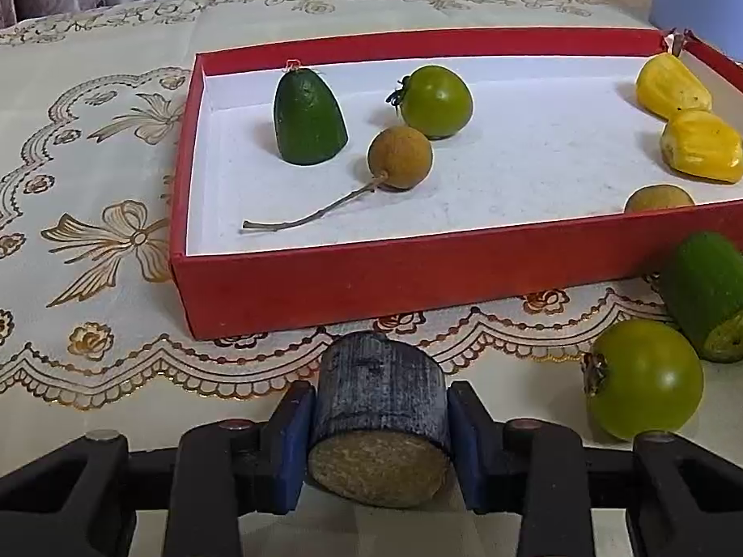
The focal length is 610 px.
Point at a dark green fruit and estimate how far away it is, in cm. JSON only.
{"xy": [306, 112], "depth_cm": 26.5}
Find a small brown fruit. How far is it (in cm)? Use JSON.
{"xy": [401, 156], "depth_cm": 24.4}
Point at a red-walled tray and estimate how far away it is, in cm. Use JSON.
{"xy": [504, 167], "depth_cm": 27.8}
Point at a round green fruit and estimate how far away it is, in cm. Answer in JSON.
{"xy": [643, 376], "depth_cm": 14.9}
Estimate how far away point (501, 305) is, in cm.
20.9
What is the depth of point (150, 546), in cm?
13.0
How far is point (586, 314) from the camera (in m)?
0.205
